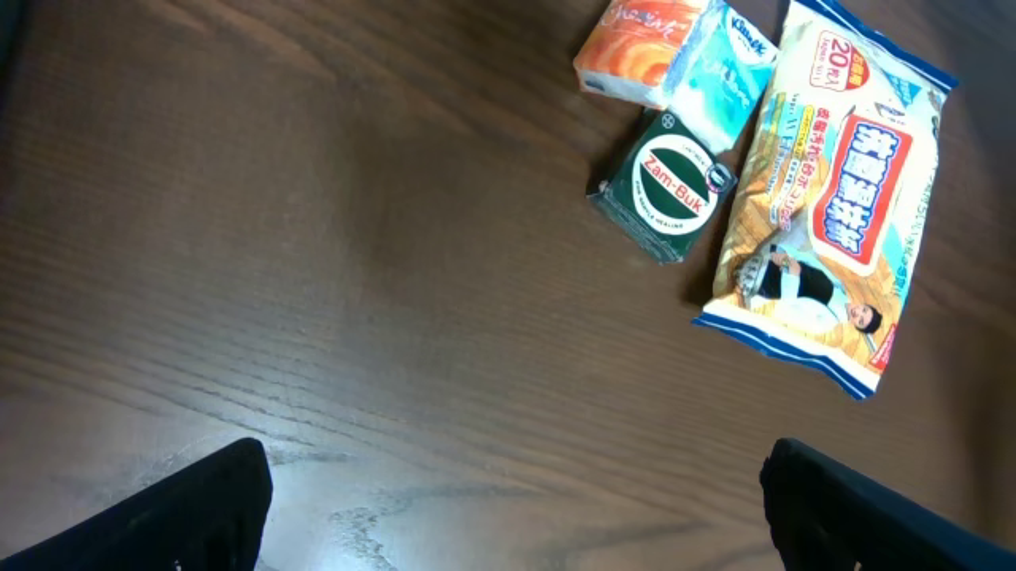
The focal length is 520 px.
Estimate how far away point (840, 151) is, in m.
0.30
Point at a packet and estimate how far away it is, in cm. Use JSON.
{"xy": [834, 195], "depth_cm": 30.0}
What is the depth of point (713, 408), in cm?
32.3
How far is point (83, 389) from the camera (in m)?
0.23
